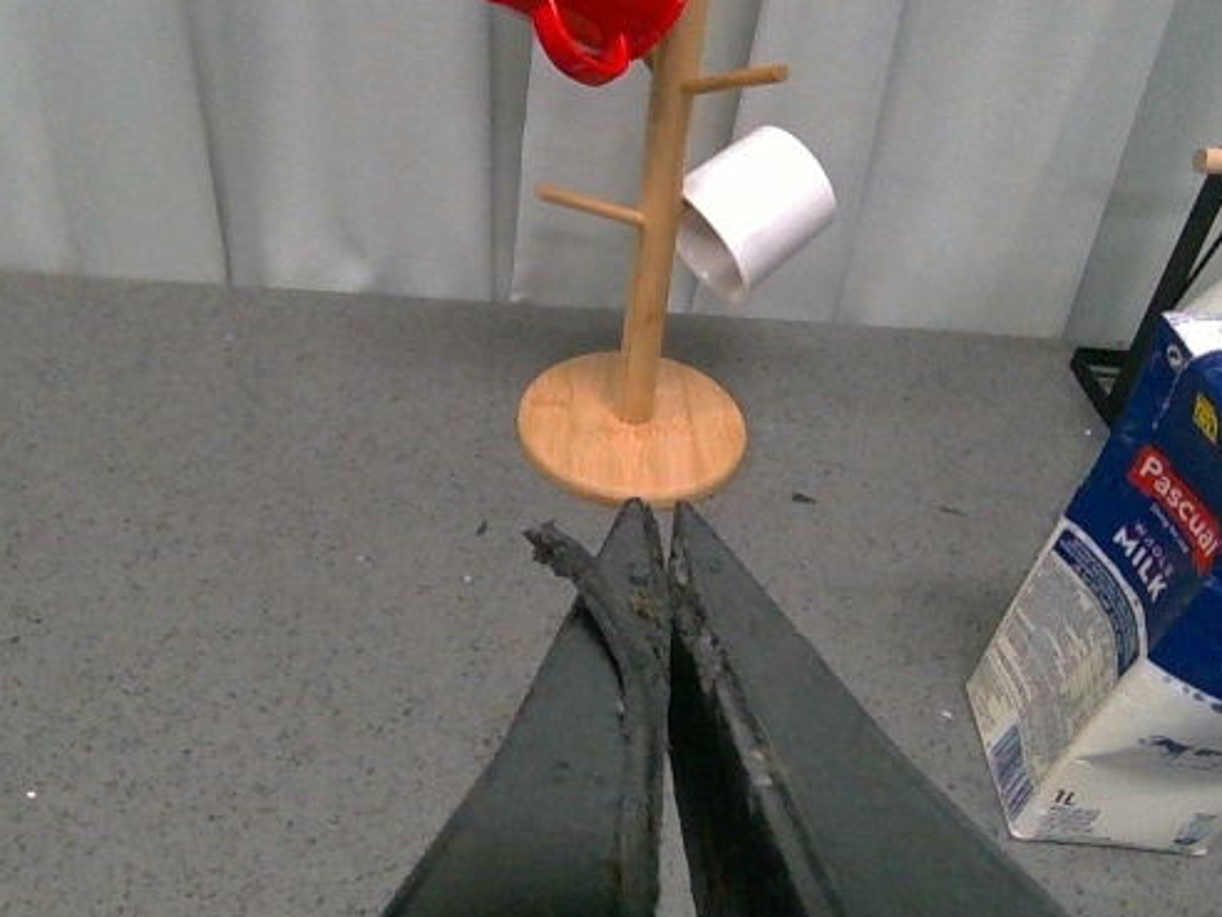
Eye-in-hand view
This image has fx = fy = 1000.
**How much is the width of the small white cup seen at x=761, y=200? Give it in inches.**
3.4 in

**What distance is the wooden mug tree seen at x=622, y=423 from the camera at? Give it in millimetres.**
567 mm

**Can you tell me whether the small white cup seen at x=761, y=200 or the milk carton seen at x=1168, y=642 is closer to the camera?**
the milk carton

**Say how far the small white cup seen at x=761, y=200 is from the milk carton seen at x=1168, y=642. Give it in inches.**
10.3 in

